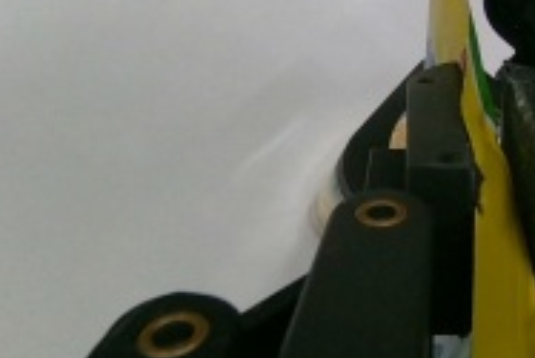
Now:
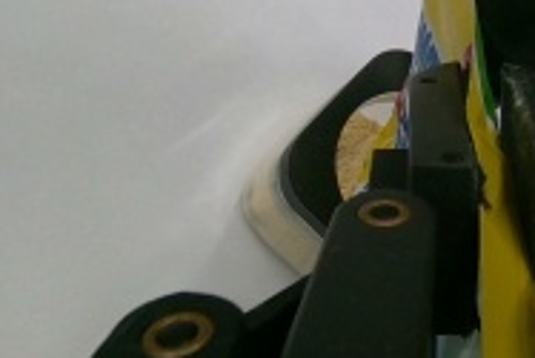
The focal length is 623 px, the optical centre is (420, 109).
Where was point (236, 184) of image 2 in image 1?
[305, 197]
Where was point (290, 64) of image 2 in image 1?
[352, 82]
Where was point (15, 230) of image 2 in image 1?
[109, 243]
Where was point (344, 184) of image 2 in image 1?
hidden
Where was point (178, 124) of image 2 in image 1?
[250, 143]
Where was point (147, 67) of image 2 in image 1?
[220, 92]
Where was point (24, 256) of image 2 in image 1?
[117, 266]
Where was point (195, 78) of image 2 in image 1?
[264, 100]
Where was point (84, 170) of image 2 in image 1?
[167, 187]
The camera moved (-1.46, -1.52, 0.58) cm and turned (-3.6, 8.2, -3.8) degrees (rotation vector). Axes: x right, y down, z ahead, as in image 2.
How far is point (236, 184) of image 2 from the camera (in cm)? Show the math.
In image 1: (305, 197)
Lens distortion: small
Corrected for the turn = (305, 197) rotated by (3.6, -8.2, 3.8) degrees = (206, 149)
Parallax in y = 149 - 184 = -35 px
Pixels from centre = 149 - 109 = 40 px
Depth = (focal length * move down - pixels from centre * move ahead) / parallax = (623 * (-1.52) - 40 * 0.58) / (-35) = (-946.96 - 23.2) / (-35) = -970.16 / (-35) = 27.7 cm
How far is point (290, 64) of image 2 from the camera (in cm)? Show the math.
In image 1: (352, 82)
Lens distortion: small
Corrected for the turn = (352, 82) rotated by (3.6, -8.2, 3.8) degrees = (263, 34)
Parallax in y = 34 - 64 = -30 px
Pixels from centre = 34 - 109 = -75 px
Depth = (focal length * move down - pixels from centre * move ahead) / parallax = (623 * (-1.52) - (-75) * 0.58) / (-30) = (-946.96 - (-43.5)) / (-30) = -903.46 / (-30) = 30.1 cm
